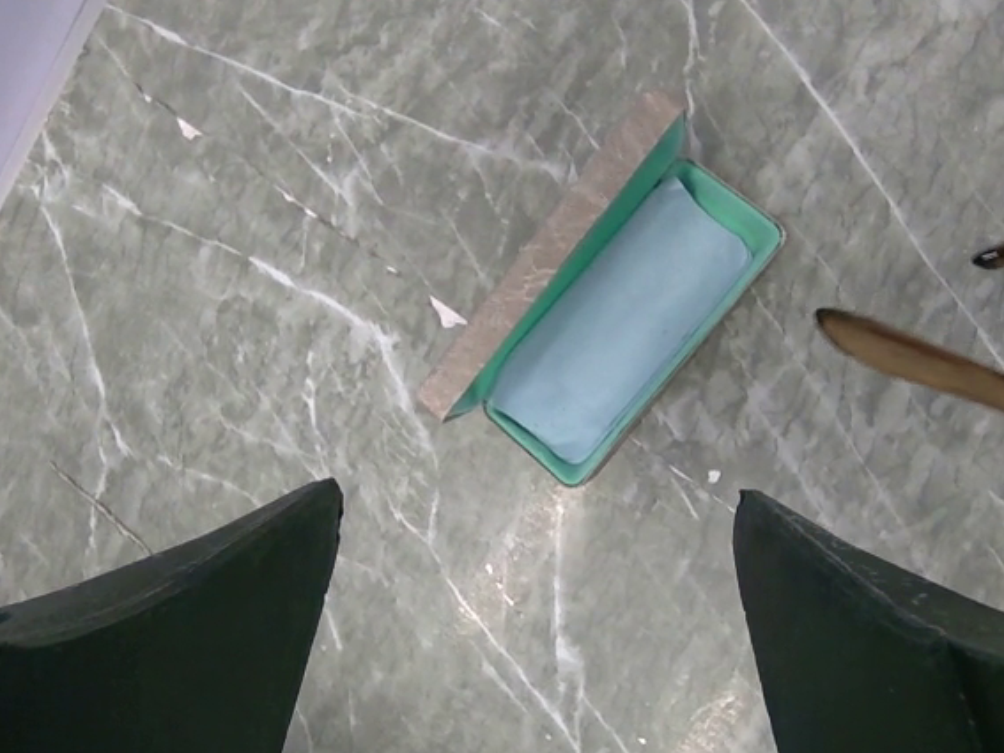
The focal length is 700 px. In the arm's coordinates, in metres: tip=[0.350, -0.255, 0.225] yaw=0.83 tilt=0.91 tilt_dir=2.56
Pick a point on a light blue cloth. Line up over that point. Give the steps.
Light blue cloth: at (622, 310)
Going straight down, the gripper lands at: (635, 459)
Offset right in the image ~ -0.006 m
Offset up in the image ~ 0.073 m
Image right, in the arm's axes = (cos(yaw), sin(yaw)) = (cos(0.83), sin(0.83)) = (0.675, 0.738)
Image up, in the arm's axes = (-sin(yaw), cos(yaw)) = (-0.738, 0.675)
Move = offset right * image right + offset up * image up = -0.006 * (0.675, 0.738) + 0.073 * (-0.738, 0.675) = (-0.058, 0.045) m
Goal = tip + move = (0.350, -0.255) + (-0.058, 0.045) = (0.292, -0.210) m
Distance to move = sqrt((-0.058)**2 + 0.045**2) = 0.073 m
Already lined up (within 0.02 m)? 0.073 >= 0.02, so no
